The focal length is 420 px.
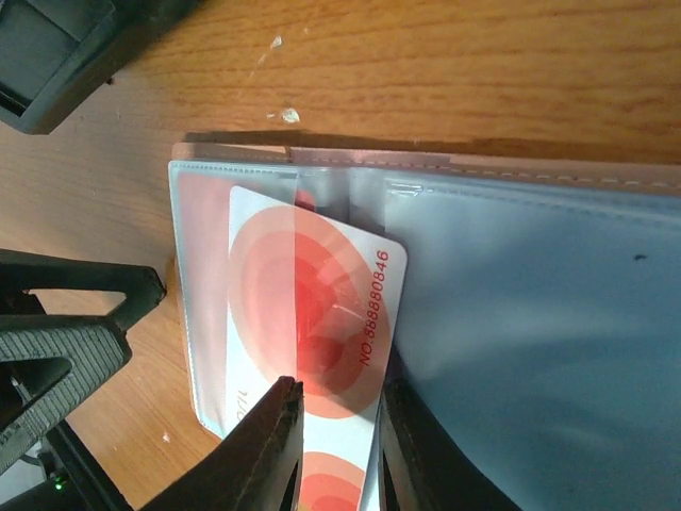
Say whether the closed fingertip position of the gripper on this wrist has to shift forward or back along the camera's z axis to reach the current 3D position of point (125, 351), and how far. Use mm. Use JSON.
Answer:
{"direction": "forward", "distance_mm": 29}

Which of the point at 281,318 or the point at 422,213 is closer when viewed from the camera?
the point at 422,213

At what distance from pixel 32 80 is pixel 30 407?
0.097 meters

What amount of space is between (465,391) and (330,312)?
1.29 inches

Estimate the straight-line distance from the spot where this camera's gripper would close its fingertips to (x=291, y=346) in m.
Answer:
0.019

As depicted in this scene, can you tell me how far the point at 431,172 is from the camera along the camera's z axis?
8.1 centimetres

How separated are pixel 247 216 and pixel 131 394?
18.0cm

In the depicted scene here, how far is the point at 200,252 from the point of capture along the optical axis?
0.128 m

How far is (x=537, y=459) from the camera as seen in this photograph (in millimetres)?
72

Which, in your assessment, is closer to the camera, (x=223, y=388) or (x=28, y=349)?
(x=28, y=349)

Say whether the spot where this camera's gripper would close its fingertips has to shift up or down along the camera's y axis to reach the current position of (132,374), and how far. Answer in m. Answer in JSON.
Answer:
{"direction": "down", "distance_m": 0.033}

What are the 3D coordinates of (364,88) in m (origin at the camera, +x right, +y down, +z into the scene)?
(0.005, -0.036, 0.090)

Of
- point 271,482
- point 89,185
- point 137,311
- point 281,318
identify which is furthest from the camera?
point 89,185

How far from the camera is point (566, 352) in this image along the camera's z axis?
0.214 feet

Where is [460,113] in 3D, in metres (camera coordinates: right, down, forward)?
(0.022, -0.026, 0.078)

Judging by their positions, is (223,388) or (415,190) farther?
(223,388)

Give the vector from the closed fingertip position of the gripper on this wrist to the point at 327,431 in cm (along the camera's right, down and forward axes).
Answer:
(-0.5, 1.1, 0.7)

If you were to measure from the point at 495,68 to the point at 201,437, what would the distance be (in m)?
0.182

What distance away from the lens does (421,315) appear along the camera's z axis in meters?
0.080

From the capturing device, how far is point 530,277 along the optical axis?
67 mm

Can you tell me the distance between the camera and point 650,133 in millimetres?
60

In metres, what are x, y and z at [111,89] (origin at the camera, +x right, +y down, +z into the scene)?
(-0.095, -0.068, 0.170)

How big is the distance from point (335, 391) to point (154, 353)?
0.441 ft

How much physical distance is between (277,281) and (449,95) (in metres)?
0.058

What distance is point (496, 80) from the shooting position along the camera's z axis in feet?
0.237

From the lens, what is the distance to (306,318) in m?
0.099

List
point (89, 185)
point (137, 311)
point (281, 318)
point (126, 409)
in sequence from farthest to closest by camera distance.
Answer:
point (126, 409), point (89, 185), point (137, 311), point (281, 318)
